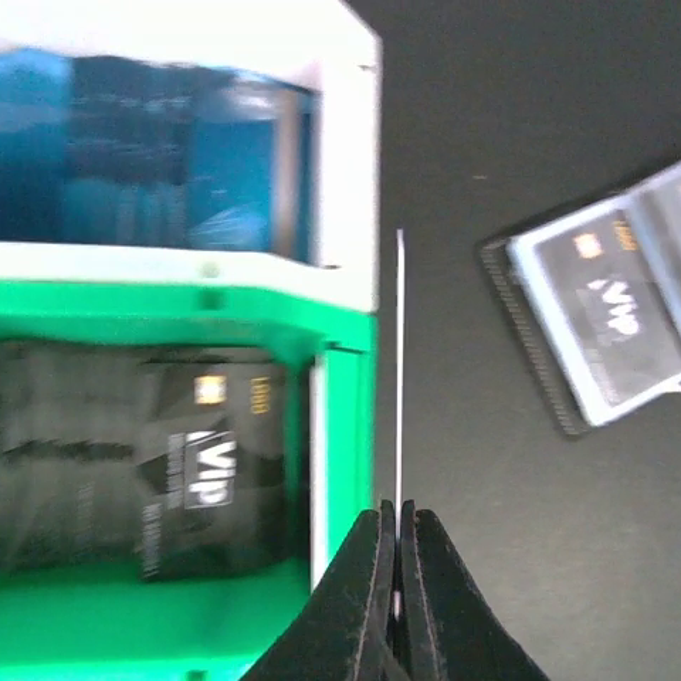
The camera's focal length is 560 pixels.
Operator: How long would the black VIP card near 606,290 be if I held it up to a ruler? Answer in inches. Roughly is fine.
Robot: 3 inches
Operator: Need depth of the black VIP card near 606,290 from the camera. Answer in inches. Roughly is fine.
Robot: 10 inches
